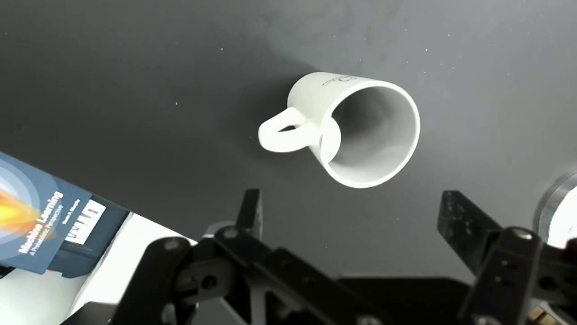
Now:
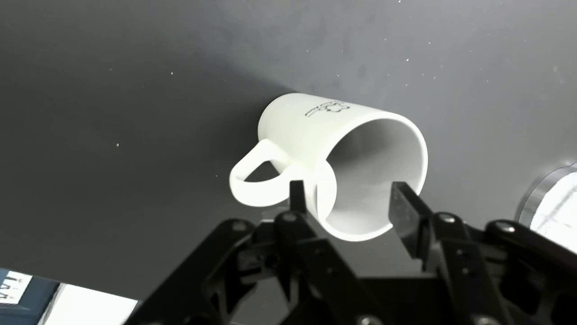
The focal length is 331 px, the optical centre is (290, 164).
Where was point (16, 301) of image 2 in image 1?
[82, 242]
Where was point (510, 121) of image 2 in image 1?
[532, 116]
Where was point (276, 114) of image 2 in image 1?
[301, 86]
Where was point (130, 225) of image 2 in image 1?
[180, 170]
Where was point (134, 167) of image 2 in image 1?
[187, 123]
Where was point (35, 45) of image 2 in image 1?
[125, 22]
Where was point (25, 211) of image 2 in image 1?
[106, 149]
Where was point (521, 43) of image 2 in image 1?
[545, 40]
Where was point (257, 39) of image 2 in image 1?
[291, 25]
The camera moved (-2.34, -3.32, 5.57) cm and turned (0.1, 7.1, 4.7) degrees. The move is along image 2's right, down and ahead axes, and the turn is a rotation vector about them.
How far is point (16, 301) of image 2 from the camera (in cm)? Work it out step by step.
In image 1: (82, 242)
Lens distortion: small
With the camera's turn undone = (82, 242) rotated by (-0.1, -7.1, -4.7) degrees = (28, 270)
Disparity in y = 270 - 301 = -31 px
Pixels from centre = 270 - 164 = 106 px
Depth = (focal length × move down - pixels from centre × move ahead) / disparity = (331 × (-3.32) - 106 × 5.57) / (-31) = (-1098.92 - 590.42) / (-31) = -1689.34 / (-31) = 54.5 cm
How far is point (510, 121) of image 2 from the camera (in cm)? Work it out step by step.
In image 1: (532, 116)
Lens distortion: small
With the camera's turn undone = (532, 116) rotated by (-0.1, -7.1, -4.7) degrees = (470, 104)
Disparity in x = 470 - 510 = -40 px
Pixels from centre = 470 - 290 = 180 px
Depth = (focal length × move right - pixels from centre × move ahead) / disparity = (331 × (-2.34) - 180 × 5.57) / (-40) = (-774.54 - 1002.6) / (-40) = -1777.14 / (-40) = 44.4 cm
